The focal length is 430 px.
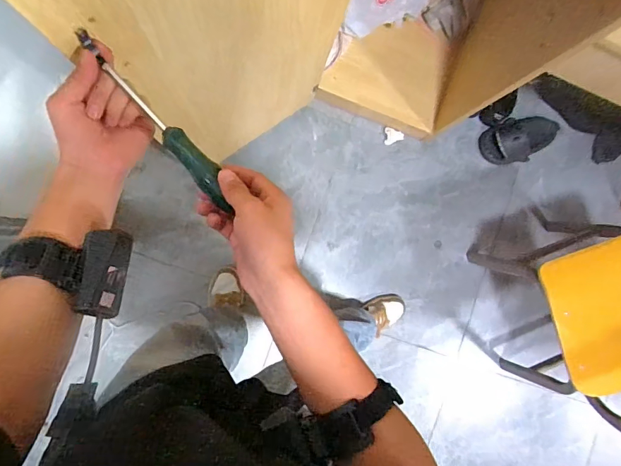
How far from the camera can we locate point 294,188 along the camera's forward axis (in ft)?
4.309

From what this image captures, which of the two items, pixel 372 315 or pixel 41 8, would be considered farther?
pixel 372 315

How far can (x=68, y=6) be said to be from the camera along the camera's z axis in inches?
14.31

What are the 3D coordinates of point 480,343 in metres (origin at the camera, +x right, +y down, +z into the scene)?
(0.553, 0.359, 1.342)

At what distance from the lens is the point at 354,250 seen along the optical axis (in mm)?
1301

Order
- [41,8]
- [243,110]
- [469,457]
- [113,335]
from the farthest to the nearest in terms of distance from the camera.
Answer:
[469,457], [113,335], [243,110], [41,8]

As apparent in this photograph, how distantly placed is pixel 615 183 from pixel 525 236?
43.7 cm

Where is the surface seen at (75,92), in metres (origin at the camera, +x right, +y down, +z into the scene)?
(-0.216, -0.129, 0.411)

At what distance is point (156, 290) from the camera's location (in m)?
1.250

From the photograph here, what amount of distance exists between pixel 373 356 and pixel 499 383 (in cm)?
43.3

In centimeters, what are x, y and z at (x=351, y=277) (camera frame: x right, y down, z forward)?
(13.0, 13.6, 130.5)

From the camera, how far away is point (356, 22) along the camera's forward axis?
1.120 metres

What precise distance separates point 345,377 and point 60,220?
278mm

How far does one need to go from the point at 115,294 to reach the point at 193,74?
0.370 metres

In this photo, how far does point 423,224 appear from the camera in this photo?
1.339m

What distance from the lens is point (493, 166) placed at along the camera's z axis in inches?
52.55

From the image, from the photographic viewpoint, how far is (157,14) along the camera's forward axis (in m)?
0.442

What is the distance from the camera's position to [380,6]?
1122 mm

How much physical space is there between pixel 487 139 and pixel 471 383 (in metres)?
0.793

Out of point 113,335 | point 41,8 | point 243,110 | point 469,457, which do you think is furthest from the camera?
point 469,457

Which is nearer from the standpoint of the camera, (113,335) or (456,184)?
(113,335)

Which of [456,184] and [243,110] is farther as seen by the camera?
[456,184]

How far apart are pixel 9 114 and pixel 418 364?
3.886ft
